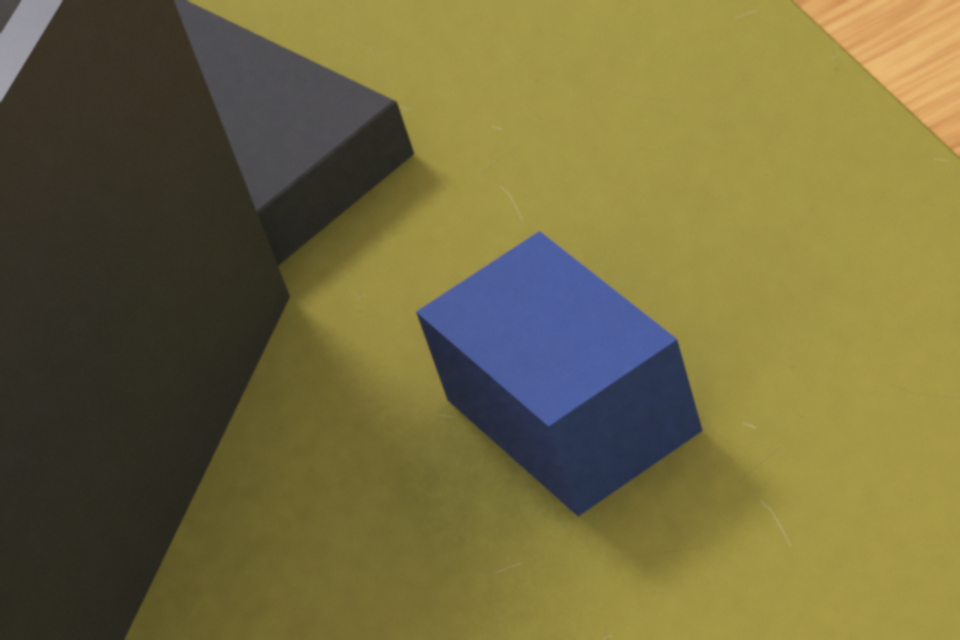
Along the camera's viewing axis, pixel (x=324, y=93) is 41.3 inches out.
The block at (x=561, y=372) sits 35.3 inches from the camera.
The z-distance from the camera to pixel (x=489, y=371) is 35.6 inches.
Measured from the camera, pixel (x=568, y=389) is 35.1 inches away.
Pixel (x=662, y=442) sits 36.0 inches from the camera.
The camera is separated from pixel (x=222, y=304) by 38.2 inches.
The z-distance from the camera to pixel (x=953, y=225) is 37.8 inches.
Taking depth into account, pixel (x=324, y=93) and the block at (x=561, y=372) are 7.7 inches apart.
